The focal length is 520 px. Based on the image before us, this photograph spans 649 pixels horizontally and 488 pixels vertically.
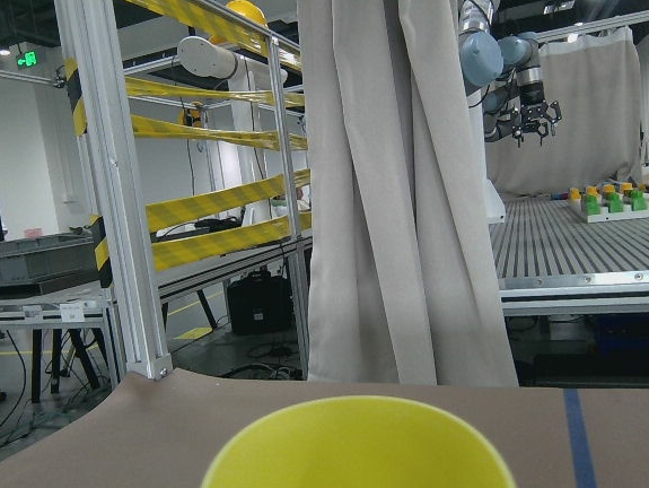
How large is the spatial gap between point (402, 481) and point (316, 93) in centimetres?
91.7

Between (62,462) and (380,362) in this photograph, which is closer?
(62,462)

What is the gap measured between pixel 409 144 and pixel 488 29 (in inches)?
26.05

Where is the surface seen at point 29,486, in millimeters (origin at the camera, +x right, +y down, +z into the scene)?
(-205, 169, 357)

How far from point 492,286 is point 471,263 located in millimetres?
54

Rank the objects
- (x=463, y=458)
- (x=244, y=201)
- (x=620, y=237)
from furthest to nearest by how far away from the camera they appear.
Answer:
1. (x=244, y=201)
2. (x=620, y=237)
3. (x=463, y=458)

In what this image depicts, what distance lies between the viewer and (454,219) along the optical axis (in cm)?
92.1

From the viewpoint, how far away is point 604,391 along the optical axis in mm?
396

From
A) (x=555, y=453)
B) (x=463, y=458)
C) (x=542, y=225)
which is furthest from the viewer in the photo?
(x=542, y=225)

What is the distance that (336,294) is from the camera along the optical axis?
1.017 meters

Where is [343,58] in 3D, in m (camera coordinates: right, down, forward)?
(0.034, -0.332, 0.947)

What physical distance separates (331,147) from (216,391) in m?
0.599

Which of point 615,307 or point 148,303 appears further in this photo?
point 615,307

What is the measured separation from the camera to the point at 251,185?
210.5 centimetres

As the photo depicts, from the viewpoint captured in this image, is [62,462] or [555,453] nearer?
[555,453]

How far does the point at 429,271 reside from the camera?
3.123 ft

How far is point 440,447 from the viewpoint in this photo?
0.139 meters

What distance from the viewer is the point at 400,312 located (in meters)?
0.933

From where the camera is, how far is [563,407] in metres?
0.380

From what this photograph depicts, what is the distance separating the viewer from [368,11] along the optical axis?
948mm

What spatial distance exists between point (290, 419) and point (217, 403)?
34.6 centimetres

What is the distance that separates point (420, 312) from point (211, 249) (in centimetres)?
105.8

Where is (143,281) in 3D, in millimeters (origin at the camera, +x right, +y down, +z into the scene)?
(-184, 39, 531)
